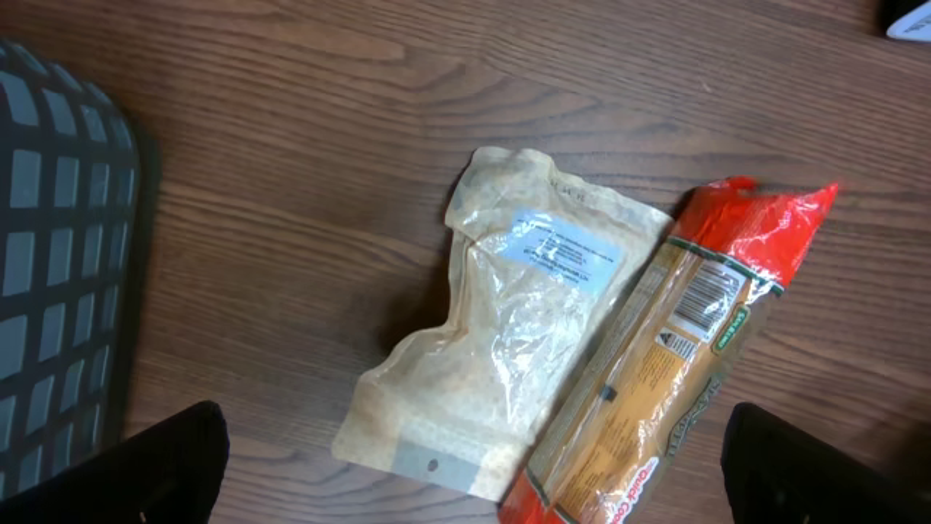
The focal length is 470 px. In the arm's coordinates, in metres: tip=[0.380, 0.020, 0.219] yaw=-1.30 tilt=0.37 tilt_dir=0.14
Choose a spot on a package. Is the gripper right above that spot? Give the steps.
Package: pixel (725, 262)
Spot straight below the gripper: (449, 286)
Error right in the image ≈ 0.159 m
Error up in the image ≈ 0.019 m
Image right, in the arm's axes = (cos(yaw), sin(yaw)) = (cos(-1.30), sin(-1.30)) = (0.267, -0.964)
Image up, in the arm's axes = (-sin(yaw), cos(yaw)) = (0.964, 0.267)
Move = error right * image right + error up * image up = 0.159 * (0.267, -0.964) + 0.019 * (0.964, 0.267) = (0.061, -0.148) m
New position = tip + move = (0.380, 0.020) + (0.061, -0.148) = (0.441, -0.128) m
Length of the move = sqrt(0.061^2 + (-0.148)^2) = 0.160 m
Lined up (within 0.02 m)? 0.160 >= 0.02, so no
